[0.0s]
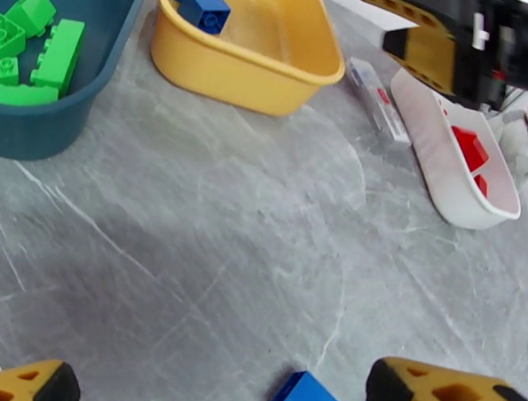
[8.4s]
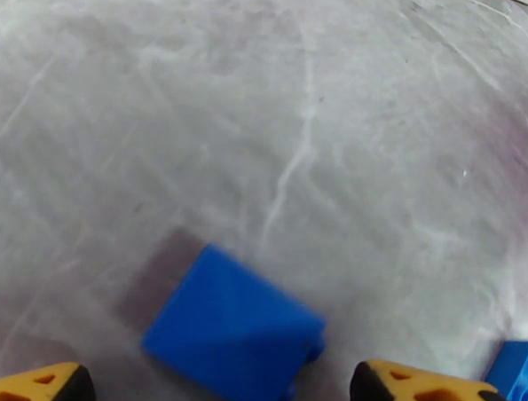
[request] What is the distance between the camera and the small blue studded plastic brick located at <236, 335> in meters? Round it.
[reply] approx. 0.09 meters
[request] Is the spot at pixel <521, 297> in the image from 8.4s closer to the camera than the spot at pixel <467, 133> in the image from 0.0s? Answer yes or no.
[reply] yes
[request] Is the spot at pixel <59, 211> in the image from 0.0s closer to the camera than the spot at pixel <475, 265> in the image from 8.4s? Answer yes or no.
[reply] no
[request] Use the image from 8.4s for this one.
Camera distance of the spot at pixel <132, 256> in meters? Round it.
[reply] approx. 0.10 meters
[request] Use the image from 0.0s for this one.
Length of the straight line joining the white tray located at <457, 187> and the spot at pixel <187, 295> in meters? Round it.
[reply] approx. 0.30 meters
